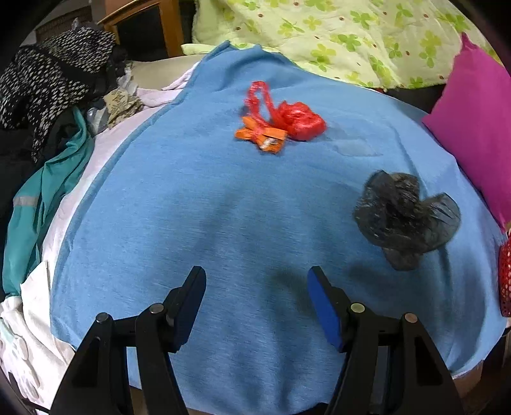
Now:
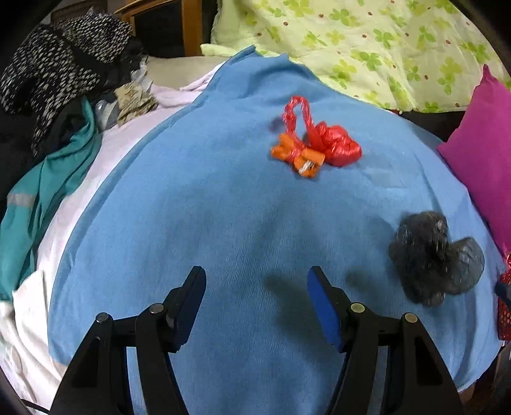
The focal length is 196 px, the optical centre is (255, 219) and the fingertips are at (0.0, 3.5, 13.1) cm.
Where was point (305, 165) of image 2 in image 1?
[266, 142]
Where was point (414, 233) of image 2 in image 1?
[378, 194]
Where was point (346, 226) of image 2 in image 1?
[305, 194]
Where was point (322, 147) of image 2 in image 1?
[284, 124]
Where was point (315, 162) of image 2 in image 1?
[277, 139]
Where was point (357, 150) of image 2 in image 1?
[318, 122]
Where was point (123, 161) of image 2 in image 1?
[111, 159]
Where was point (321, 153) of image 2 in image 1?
[282, 129]
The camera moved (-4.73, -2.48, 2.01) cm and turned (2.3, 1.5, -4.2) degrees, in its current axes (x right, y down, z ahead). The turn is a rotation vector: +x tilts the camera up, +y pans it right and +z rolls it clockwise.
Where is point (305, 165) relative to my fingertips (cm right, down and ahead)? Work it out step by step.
Match in image 1: (266, 142)
Lens distortion: small
With the camera's turn undone = (266, 142) rotated by (-2.3, -1.5, 4.2) degrees = (266, 152)
Disparity in x = 266 - 305 = -39 px
Pixels from centre = 266 - 255 = 11 px
Depth = (focal length · move right - pixels from centre · move ahead) / disparity = (196 · (-4.73) - 11 · 2.01) / (-39) = (-927.08 - 22.11) / (-39) = -949.19 / (-39) = 24.3 cm
Right of the camera ≈ 6.5 cm
Down from the camera ≈ -6.9 cm
From the fingertips = (right, down, depth) - fingertips = (6.5, -6.9, 24.3) - (0.0, 3.5, 13.1) = (6.5, -10.4, 11.2) cm
Would closing now pinch that exact spot? no
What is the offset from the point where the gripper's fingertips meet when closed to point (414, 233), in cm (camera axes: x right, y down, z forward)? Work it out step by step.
Match in image 1: (378, 194)
Lens distortion: too large to triangulate
Depth ≈ 15.7 cm
Right of the camera ≈ 16.9 cm
Down from the camera ≈ 1.5 cm
From the fingertips = (right, down, depth) - fingertips = (16.9, 1.5, 15.7) - (0.0, 3.5, 13.1) = (16.9, -2.0, 2.6) cm
Would closing now pinch that exact spot? no
